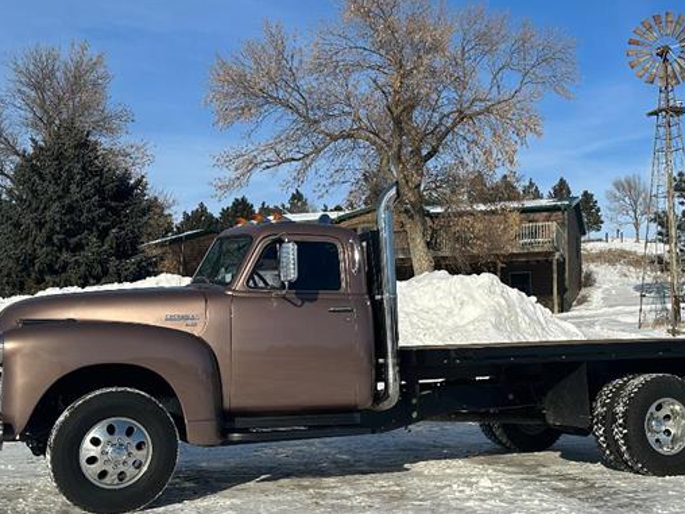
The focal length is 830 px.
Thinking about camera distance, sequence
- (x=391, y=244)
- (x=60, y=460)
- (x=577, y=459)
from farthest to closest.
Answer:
(x=577, y=459), (x=391, y=244), (x=60, y=460)

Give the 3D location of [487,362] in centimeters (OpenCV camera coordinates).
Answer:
(122, 89, 695)

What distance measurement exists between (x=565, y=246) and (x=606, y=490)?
36.7m

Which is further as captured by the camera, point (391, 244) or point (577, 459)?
point (577, 459)

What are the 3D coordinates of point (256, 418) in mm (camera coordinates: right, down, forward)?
(-664, 1256, 6419)

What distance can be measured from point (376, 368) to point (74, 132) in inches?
1109

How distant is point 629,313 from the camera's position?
3954 cm

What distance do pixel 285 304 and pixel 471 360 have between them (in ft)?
5.43

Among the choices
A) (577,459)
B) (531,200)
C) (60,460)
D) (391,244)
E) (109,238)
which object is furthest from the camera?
(531,200)

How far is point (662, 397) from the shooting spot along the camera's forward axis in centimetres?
730

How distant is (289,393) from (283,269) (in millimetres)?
990

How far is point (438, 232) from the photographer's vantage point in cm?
3795

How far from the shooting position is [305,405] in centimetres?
653

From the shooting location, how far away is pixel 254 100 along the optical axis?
32913mm

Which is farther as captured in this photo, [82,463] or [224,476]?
[224,476]

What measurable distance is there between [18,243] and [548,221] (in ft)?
79.8

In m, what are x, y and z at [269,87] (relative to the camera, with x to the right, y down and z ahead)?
(-2.88, -6.66, 32.72)

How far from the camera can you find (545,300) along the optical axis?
42405 millimetres

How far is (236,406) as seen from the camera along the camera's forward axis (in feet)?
20.9

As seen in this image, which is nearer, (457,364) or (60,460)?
(60,460)

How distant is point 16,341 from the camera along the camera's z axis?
583 centimetres

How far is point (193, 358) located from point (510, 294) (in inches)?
641

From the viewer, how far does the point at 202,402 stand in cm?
615
